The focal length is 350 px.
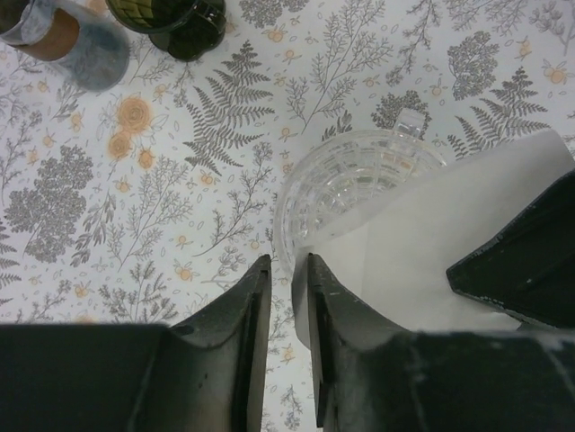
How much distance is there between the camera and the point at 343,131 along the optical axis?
39.4 cm

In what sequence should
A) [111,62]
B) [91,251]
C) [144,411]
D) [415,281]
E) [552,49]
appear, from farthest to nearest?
[91,251] > [111,62] > [552,49] > [415,281] > [144,411]

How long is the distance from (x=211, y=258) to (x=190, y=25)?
25.1 cm

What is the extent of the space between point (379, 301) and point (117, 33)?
42.9 centimetres

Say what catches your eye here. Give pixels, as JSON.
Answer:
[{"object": "brown band", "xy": [63, 41]}, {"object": "clear ribbed glass carafe", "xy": [346, 184]}]

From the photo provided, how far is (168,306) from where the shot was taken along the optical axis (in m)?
0.428

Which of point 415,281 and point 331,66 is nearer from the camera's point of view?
point 415,281

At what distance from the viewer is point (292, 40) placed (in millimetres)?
398

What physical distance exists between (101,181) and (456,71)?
43.3cm

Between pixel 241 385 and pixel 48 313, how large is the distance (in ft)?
1.621

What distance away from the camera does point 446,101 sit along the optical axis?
1.245ft

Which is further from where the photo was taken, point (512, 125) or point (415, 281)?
point (512, 125)

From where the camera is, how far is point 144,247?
429mm

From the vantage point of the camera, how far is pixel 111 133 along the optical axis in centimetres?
42.9

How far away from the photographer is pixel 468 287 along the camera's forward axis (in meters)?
0.158

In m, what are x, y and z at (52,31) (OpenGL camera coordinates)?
(-0.228, 0.175, -0.330)

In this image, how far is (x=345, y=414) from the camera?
6.6 centimetres

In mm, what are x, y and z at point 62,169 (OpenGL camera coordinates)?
(-290, 60, -439)
